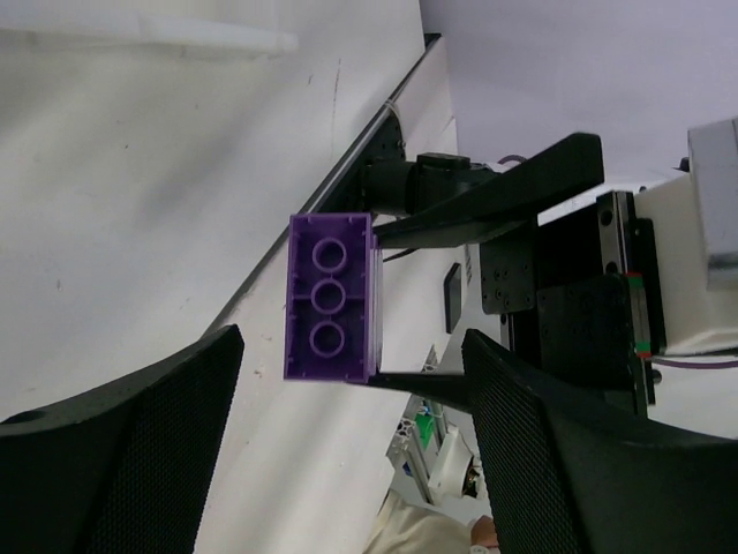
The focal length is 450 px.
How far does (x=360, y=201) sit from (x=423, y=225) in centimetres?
31.1

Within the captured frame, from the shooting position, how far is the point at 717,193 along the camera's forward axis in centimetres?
11.9

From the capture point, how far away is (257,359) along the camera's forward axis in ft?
1.341

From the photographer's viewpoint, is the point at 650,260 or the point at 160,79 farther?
the point at 160,79

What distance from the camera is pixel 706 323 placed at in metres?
0.139

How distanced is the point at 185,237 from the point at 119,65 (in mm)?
113

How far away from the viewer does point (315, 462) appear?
22.25 inches

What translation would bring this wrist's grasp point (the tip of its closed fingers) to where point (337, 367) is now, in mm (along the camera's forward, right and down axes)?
(18, -5, 15)

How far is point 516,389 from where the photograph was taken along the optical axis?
95mm

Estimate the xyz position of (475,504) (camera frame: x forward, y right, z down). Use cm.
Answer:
(107.7, 26.0, 54.1)

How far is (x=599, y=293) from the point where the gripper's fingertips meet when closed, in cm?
9.3

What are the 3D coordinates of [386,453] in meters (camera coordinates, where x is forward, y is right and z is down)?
(0.791, 0.034, 0.304)

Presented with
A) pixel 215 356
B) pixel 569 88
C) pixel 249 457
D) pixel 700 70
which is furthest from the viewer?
pixel 569 88

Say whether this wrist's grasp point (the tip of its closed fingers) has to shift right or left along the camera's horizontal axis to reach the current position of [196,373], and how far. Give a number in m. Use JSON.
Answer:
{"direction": "left", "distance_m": 0.036}

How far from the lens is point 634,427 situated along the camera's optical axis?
0.071 meters

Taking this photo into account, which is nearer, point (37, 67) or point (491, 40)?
point (37, 67)

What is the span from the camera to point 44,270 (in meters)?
0.238

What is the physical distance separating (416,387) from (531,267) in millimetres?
75

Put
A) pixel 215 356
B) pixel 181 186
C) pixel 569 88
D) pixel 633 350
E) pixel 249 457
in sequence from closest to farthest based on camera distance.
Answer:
pixel 215 356 → pixel 633 350 → pixel 181 186 → pixel 249 457 → pixel 569 88

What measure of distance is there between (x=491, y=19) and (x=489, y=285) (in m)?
0.516

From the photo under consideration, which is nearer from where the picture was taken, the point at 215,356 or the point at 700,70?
the point at 215,356

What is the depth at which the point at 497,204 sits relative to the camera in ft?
0.609

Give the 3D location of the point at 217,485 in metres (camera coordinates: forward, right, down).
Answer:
(0.399, -0.134, 0.183)

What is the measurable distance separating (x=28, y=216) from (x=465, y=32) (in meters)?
0.597

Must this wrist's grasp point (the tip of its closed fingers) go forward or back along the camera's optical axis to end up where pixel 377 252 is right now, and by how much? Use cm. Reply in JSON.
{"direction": "forward", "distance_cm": 4.5}

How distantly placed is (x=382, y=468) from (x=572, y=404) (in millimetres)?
768

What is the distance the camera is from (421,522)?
1064mm
